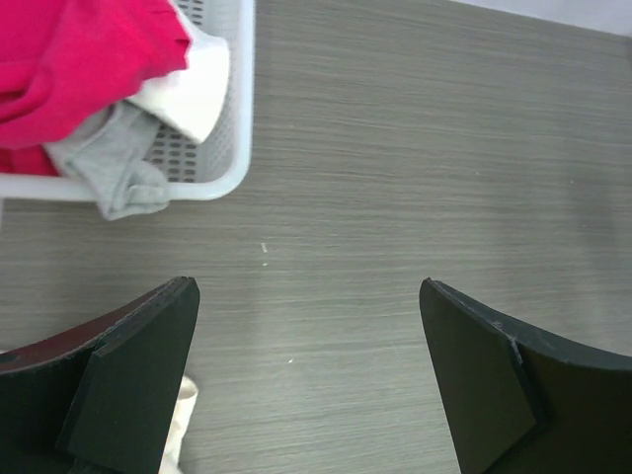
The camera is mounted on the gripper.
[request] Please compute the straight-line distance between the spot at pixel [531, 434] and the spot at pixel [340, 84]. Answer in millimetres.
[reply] 463 mm
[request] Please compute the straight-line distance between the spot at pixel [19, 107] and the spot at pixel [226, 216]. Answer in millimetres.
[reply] 207 mm
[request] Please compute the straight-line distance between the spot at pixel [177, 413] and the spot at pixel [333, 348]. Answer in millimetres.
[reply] 160 mm
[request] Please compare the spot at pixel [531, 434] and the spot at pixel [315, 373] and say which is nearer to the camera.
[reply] the spot at pixel [531, 434]
